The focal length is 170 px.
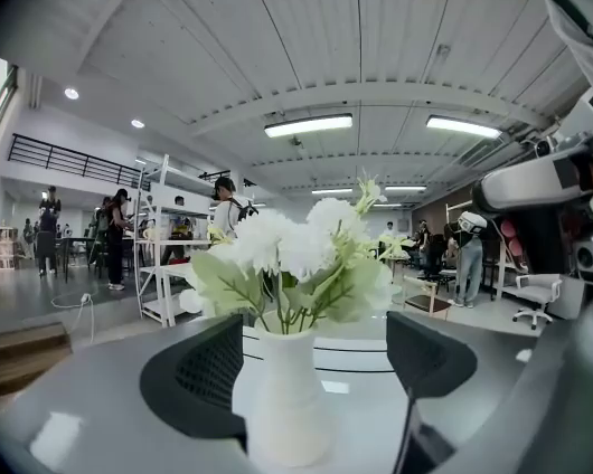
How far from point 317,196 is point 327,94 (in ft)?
9.91

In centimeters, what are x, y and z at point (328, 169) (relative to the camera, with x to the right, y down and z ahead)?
(80.3, -176.8, 415.6)

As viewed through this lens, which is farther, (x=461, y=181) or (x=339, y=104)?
(x=461, y=181)

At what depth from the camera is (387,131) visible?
2411 millimetres

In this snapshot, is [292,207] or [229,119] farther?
[292,207]

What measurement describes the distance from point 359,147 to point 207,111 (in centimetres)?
281.0

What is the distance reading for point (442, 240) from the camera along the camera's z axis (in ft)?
9.78

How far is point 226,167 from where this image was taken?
3541 millimetres

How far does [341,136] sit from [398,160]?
156.0 cm

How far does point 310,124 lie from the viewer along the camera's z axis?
1.96 m

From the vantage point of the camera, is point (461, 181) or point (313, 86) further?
point (461, 181)

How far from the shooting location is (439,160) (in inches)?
115.30

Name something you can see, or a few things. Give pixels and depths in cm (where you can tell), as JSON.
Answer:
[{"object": "vase", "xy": [286, 398]}, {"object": "flowers", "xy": [299, 252], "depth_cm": 12.1}]

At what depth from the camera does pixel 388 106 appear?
1827 millimetres

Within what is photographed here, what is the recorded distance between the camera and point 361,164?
3773mm

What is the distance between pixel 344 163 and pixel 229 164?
2630 millimetres

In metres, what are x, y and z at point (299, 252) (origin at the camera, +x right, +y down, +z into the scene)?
(0.002, 0.011, 0.121)

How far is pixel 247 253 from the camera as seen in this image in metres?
0.13
